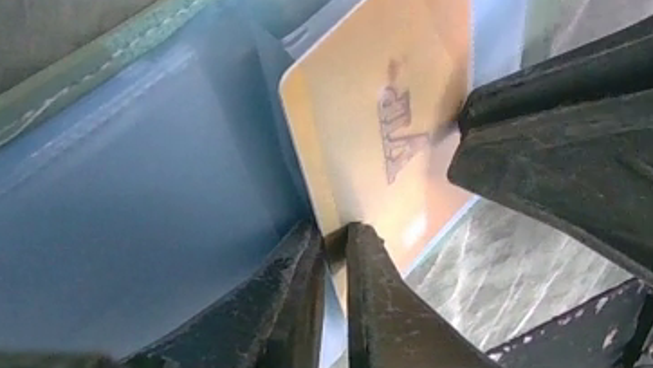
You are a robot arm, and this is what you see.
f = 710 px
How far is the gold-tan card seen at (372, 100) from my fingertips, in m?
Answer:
0.031m
